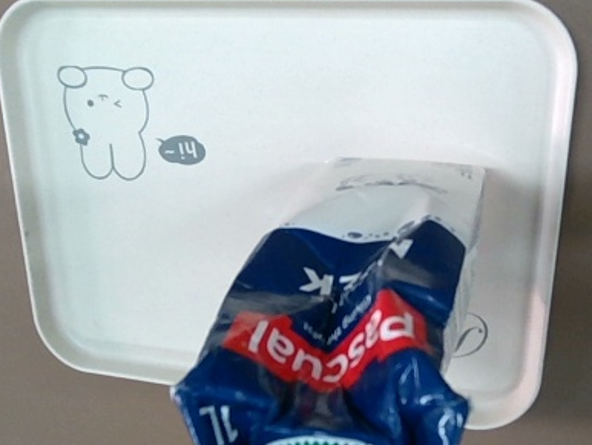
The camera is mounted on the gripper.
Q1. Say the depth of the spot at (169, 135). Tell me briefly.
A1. Approximately 342 mm.

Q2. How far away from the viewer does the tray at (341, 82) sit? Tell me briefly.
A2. About 301 mm from the camera.

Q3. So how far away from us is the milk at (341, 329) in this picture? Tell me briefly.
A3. The camera is 139 mm from the milk at (341, 329).

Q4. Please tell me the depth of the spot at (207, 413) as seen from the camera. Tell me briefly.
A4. The camera is 119 mm from the spot at (207, 413).

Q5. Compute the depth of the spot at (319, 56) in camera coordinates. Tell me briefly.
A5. It's 302 mm away.

